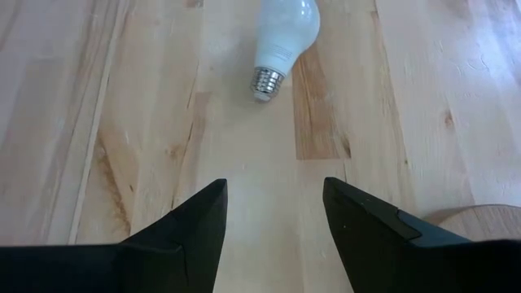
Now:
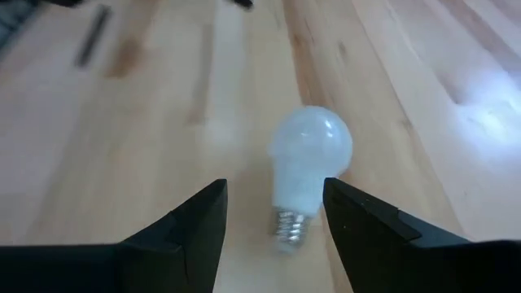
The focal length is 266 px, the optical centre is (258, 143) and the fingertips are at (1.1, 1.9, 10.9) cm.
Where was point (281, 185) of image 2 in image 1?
[261, 50]
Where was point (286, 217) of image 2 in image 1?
[264, 73]
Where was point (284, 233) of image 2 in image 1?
[262, 85]
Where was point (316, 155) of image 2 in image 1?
[290, 25]
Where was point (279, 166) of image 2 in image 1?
[261, 34]
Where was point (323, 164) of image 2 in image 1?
[295, 34]
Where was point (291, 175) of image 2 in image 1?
[270, 41]
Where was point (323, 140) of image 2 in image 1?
[298, 15]
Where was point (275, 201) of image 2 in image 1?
[256, 63]
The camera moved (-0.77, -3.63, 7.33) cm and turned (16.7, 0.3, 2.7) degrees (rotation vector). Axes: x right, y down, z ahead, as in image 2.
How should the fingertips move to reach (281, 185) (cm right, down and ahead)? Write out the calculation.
Match in image 1: (261, 50)
Lens distortion: small
Without the rotation = (261, 50) rotated by (-16.7, -0.3, -2.7) degrees = (257, 131)
Shift in y = 131 − 185 = -54 px
Pixels from centre = 131 − 143 = -12 px
Depth = (focal length × move down − pixels from centre × move ahead) / shift = (266 × (-3.63) − (-12) × 7.33) / (-54) = (-965.58 − (-87.96)) / (-54) = -877.62 / (-54) = 16.3 cm
Right of the camera = (x − centre x) × depth / focal length = (281 − 258) × 16.3 / 266 = 1.4 cm
Down from the camera = (y − centre y) × depth / focal length = (185 − 143) × 16.3 / 266 = 2.6 cm
Offset = (right, down, depth) − fingertips = (1.4, 2.6, 16.3) − (1.1, 1.9, 10.9) = (0.3, 0.7, 5.4) cm
Would the fingertips close on that exact spot? no
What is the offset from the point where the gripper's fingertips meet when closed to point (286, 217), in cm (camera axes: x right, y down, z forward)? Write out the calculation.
Match in image 1: (264, 73)
Lens distortion: small
Without the rotation = (264, 73) rotated by (-16.7, -0.3, -2.7) degrees = (261, 152)
Shift in y = 152 − 217 = -65 px
Pixels from centre = 152 − 143 = 9 px
Depth = (focal length × move down − pixels from centre × move ahead) / shift = (266 × (-3.63) − 9 × 7.33) / (-65) = (-965.58 − 65.97) / (-65) = -1031.55 / (-65) = 15.9 cm
Right of the camera = (x − centre x) × depth / focal length = (286 − 258) × 15.9 / 266 = 1.7 cm
Down from the camera = (y − centre y) × depth / focal length = (217 − 143) × 15.9 / 266 = 4.4 cm
Offset = (right, down, depth) − fingertips = (1.7, 4.4, 15.9) − (1.1, 1.9, 10.9) = (0.6, 2.5, 5.0) cm
Would the fingertips close on that exact spot? no
